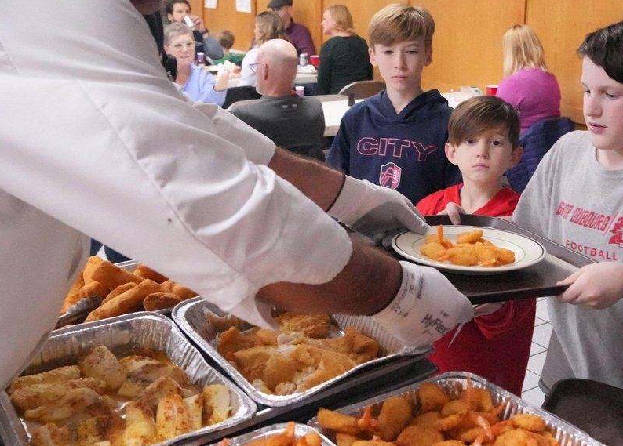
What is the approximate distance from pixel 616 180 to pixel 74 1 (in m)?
1.26

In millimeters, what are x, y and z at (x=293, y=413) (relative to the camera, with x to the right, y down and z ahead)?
(-26, 289, 1258)

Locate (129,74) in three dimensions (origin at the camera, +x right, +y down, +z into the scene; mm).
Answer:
(-203, -166, 897)

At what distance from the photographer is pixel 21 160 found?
891 mm

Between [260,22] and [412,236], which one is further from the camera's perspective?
[260,22]

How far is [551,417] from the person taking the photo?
1.18 m

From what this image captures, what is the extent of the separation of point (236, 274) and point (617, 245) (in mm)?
1064

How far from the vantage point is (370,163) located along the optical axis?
266 cm

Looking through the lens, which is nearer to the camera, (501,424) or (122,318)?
(501,424)

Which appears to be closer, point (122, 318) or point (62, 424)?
point (62, 424)

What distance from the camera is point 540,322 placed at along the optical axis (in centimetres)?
368

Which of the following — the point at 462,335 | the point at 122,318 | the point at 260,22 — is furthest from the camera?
the point at 260,22

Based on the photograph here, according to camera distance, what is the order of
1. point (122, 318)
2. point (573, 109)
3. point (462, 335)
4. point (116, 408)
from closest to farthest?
point (116, 408), point (122, 318), point (462, 335), point (573, 109)

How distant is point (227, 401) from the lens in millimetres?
1289

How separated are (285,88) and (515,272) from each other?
215 cm

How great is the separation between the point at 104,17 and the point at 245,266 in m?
0.33

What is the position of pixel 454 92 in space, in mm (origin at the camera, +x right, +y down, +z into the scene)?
(904, -828, 5017)

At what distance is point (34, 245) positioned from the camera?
42.5 inches

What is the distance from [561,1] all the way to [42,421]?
14.2 ft

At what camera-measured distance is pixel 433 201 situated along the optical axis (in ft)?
7.54

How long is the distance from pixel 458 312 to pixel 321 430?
10.9 inches

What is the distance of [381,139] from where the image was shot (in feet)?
8.68

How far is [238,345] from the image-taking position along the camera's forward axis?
59.6 inches
